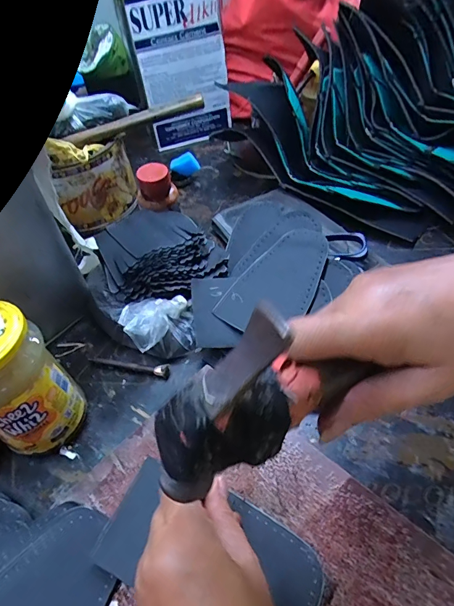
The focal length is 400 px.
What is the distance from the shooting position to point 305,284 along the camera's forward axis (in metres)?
0.421

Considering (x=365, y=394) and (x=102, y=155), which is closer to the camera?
(x=365, y=394)

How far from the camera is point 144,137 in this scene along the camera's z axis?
757 millimetres

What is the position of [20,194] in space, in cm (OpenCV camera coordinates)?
(-19.0, -9.9, 36.7)

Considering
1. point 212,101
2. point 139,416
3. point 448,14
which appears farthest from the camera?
point 212,101

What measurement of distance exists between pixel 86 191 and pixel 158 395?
0.314 m

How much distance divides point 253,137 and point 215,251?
222 millimetres

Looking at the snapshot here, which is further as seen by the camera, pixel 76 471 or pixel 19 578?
pixel 76 471

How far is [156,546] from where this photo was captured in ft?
0.725

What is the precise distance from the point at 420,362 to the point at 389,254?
338mm

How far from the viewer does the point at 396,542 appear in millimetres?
270

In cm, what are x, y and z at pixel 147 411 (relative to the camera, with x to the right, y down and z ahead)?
(-7.7, 10.5, 38.3)

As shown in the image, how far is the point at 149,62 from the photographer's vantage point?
64.9cm

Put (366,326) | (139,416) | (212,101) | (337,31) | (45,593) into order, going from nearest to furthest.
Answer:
(366,326) → (45,593) → (139,416) → (337,31) → (212,101)

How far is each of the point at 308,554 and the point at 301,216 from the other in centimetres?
33.2

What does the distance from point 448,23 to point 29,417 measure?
60.4 centimetres

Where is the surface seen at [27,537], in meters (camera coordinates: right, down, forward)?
(-0.146, 0.171, 0.286)

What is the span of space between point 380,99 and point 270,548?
538mm

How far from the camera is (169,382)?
1.338ft

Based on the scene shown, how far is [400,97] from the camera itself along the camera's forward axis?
0.522 meters

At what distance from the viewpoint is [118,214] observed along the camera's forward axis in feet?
1.960

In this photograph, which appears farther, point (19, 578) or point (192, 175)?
point (192, 175)

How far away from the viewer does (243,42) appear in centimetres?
76.6
